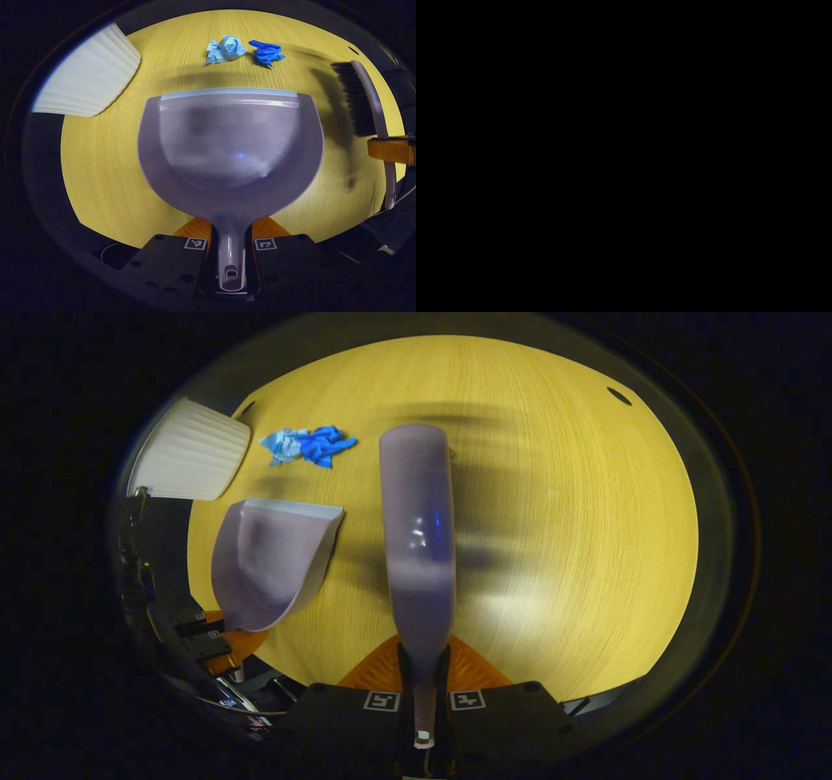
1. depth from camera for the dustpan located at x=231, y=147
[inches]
5.8
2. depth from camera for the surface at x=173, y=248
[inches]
2.6
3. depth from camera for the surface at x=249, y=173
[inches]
5.6
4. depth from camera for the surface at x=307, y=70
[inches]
5.4
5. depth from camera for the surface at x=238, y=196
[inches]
5.3
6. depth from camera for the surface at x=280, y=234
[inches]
3.0
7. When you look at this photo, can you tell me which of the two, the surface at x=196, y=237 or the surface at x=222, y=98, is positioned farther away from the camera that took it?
surface at x=222, y=98
